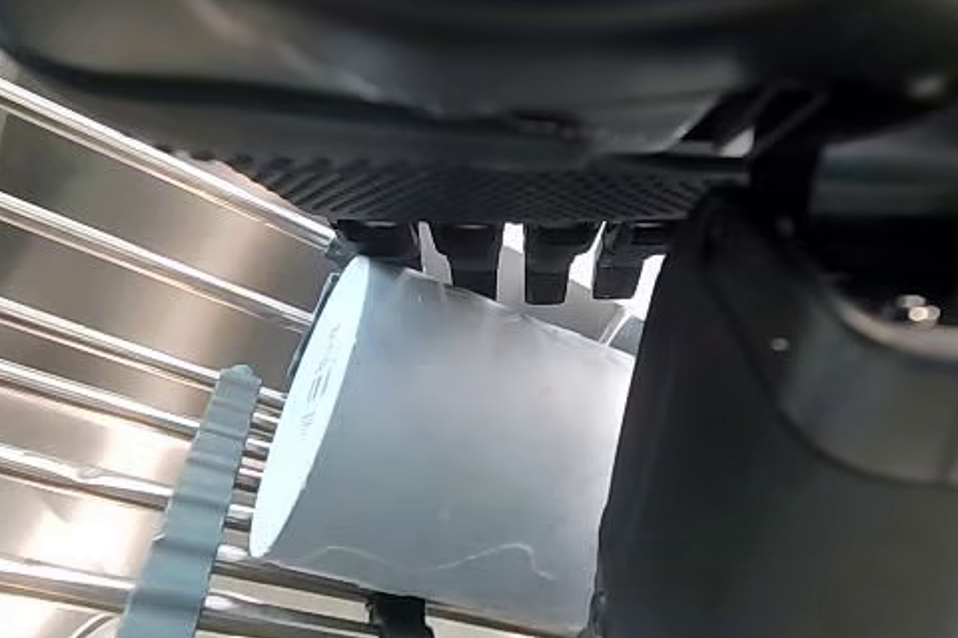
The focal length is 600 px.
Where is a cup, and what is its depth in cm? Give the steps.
Position in the image: (450, 451)
Edge pixels: (412, 595), (487, 302)
Span in the image = √((487 - 412)² + (595 - 302)²) = 302 px
True span ≈ 5.6 cm
Distance = focal length × true span / span in the image = 600 × 5.6 / 302 = 11.1 cm
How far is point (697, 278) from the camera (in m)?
0.058
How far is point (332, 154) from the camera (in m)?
0.059
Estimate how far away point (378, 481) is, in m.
0.101
